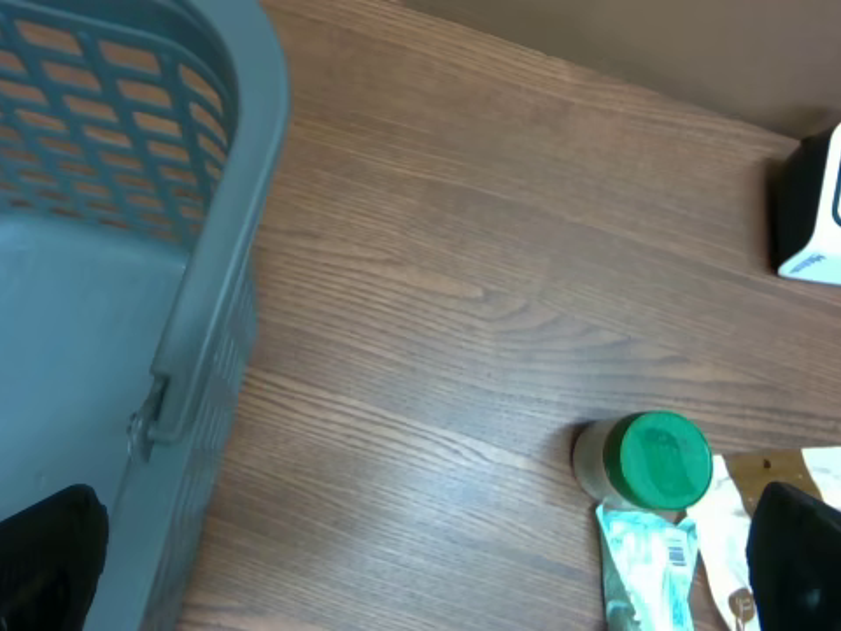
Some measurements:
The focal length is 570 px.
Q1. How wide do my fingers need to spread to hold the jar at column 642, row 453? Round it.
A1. 0.06 meters

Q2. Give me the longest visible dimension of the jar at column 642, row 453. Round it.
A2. 0.10 meters

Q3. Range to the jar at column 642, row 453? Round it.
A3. 0.38 meters

